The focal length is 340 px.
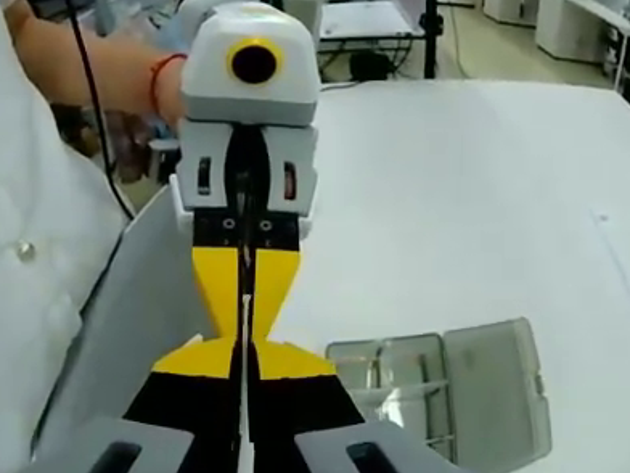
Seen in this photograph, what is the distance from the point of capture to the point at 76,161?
0.756 feet

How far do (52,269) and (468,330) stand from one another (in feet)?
1.228

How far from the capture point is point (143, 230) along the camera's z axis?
293 millimetres

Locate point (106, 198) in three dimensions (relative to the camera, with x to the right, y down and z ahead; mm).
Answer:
(-185, -30, 262)

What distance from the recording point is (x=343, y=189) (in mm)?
514

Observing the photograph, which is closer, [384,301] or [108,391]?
[108,391]

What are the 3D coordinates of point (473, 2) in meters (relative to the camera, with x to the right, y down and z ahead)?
(2.497, -3.130, 3.651)

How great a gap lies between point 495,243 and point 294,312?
0.289 meters

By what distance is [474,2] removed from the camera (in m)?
3.641

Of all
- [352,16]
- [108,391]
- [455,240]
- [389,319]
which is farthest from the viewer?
[352,16]

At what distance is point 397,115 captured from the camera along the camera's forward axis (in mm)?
643

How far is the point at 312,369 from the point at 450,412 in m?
0.250

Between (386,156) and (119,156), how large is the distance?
88.2cm

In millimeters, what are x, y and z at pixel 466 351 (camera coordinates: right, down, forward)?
(161, 121, 315)

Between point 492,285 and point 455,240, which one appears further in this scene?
point 455,240

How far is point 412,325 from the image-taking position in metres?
0.370

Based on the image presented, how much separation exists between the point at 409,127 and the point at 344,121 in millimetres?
128

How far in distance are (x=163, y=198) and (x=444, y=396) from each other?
342 mm

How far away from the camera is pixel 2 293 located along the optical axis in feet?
0.435

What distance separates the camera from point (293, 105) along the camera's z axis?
6.78 inches

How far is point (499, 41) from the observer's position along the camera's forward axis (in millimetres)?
2921

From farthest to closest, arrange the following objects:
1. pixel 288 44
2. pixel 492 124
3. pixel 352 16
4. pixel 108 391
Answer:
pixel 352 16
pixel 492 124
pixel 108 391
pixel 288 44

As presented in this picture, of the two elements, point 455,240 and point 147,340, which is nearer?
point 147,340
